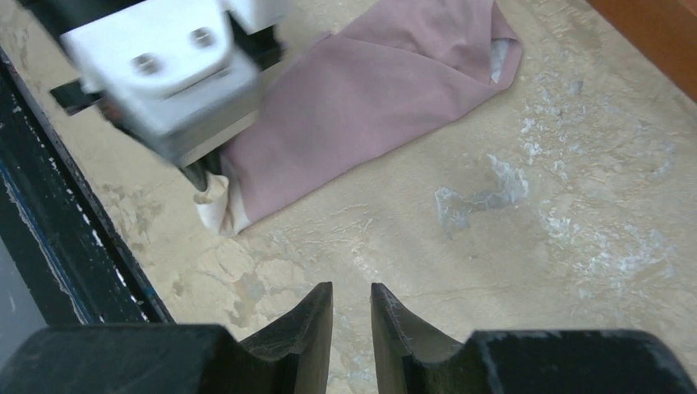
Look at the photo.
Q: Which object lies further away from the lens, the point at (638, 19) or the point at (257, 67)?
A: The point at (638, 19)
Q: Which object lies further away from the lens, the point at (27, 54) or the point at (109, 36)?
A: The point at (27, 54)
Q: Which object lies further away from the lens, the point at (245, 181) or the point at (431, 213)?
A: The point at (245, 181)
